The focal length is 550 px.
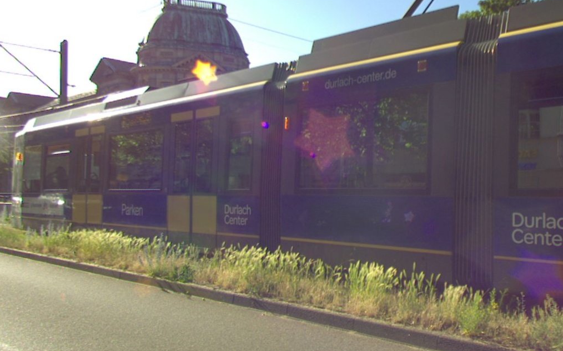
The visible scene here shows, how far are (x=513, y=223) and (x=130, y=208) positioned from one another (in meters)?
8.17

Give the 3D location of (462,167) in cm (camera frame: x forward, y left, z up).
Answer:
(588, -199, 9)

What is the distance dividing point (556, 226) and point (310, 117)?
6.45 m

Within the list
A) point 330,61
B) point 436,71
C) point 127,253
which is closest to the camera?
point 436,71

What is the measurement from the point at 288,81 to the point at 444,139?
2.82 metres

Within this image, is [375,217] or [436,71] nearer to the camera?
[436,71]

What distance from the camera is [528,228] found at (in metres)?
5.27

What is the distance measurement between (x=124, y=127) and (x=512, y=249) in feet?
29.1

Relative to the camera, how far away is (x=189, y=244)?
989 centimetres

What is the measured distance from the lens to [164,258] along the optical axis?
8883 millimetres

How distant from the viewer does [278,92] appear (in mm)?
8308

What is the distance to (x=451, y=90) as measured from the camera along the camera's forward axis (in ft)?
20.2

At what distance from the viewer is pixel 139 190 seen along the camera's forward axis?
11371 millimetres

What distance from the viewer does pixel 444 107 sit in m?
6.15

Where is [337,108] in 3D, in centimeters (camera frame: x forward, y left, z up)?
(1071, -110, 125)

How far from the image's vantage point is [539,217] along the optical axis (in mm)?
5198

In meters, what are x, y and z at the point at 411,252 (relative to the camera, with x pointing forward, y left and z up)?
(6.34, -1.52, -0.88)

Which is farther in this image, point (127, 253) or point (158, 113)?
point (158, 113)

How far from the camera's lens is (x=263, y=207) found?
8.47m

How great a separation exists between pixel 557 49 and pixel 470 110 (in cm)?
110

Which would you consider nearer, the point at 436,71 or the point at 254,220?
the point at 436,71

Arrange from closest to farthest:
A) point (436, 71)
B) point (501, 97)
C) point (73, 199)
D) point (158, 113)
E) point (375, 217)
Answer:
point (501, 97)
point (436, 71)
point (375, 217)
point (158, 113)
point (73, 199)

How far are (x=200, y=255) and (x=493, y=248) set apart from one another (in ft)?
16.9
